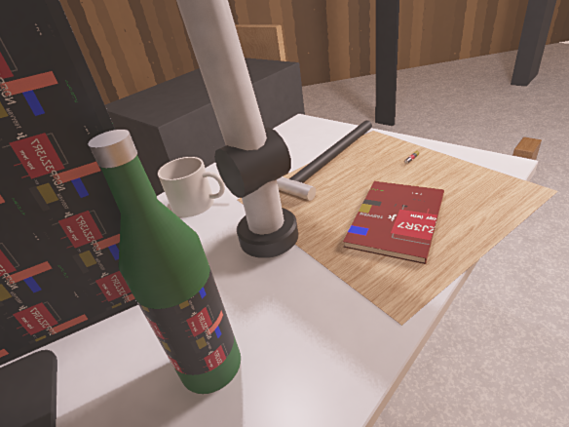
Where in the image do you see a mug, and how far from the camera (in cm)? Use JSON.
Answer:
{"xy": [189, 188], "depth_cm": 68.3}

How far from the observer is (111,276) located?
391 mm

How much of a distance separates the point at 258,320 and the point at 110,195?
0.253 meters

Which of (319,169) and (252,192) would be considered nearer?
(252,192)

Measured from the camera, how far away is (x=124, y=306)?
0.418 metres

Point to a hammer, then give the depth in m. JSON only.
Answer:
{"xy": [319, 164], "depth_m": 0.769}

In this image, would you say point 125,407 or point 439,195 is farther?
point 439,195

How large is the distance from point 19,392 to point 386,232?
53.1 centimetres

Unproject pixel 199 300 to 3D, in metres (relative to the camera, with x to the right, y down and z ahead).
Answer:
(-0.080, 0.082, 0.351)

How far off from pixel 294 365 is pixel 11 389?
1.142ft

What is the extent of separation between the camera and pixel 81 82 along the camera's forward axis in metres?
0.295

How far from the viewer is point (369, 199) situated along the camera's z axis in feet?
2.162

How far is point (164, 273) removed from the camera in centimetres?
31.6

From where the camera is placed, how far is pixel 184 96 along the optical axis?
70.16 inches

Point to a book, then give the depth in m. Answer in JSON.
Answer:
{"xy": [397, 221], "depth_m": 0.600}

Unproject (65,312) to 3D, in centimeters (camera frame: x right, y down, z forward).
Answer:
(-22.9, 10.3, 38.8)

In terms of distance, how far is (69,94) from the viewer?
0.969 feet

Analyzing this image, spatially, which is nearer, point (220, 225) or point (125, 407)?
point (125, 407)

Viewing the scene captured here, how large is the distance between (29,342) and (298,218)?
420 millimetres

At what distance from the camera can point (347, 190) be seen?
2.337ft

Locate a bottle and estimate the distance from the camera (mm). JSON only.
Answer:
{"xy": [168, 272], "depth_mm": 317}
